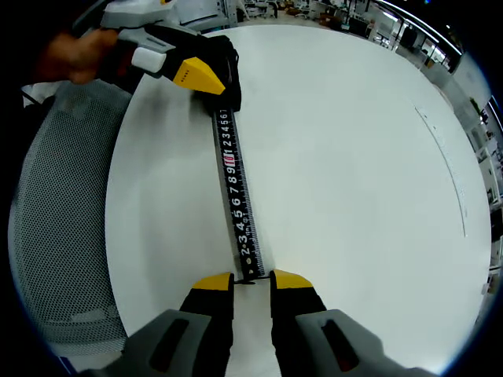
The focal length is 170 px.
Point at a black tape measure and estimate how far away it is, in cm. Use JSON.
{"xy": [240, 215], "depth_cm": 13.6}
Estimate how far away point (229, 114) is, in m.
0.167
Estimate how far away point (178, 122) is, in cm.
18.0
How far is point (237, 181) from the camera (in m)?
0.146
